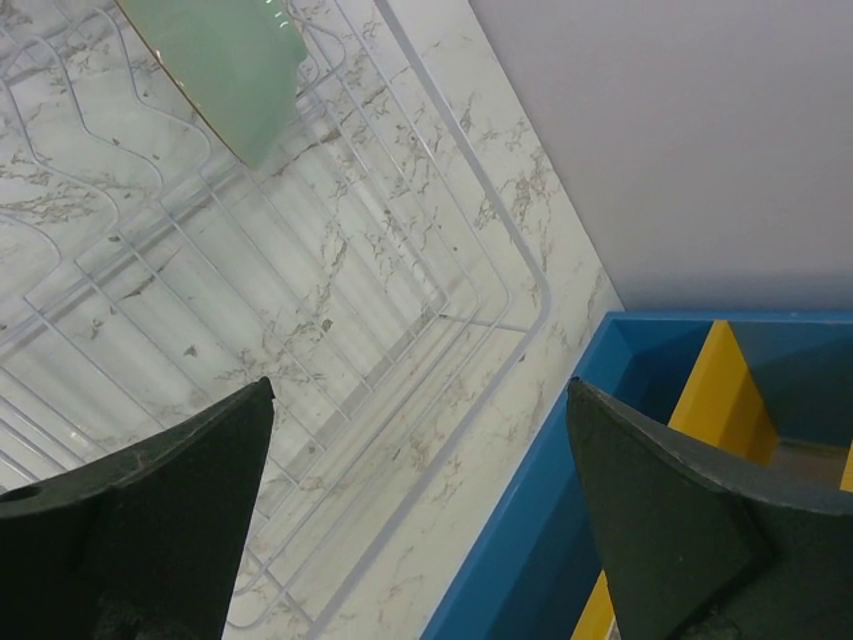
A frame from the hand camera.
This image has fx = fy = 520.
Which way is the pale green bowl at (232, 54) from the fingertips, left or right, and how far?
Left 8.9 cm.
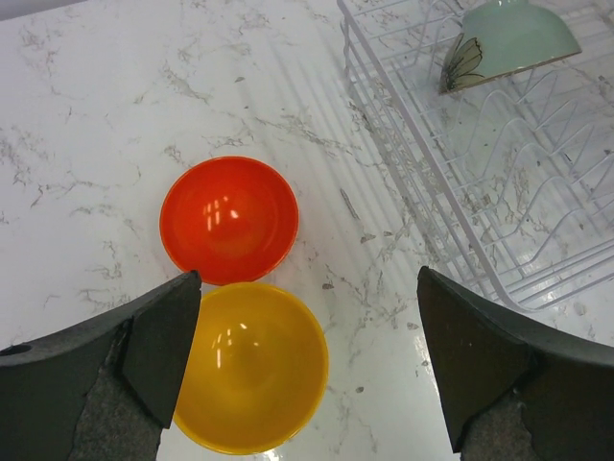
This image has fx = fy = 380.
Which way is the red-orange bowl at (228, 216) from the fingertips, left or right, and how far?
Left 7.3 cm.
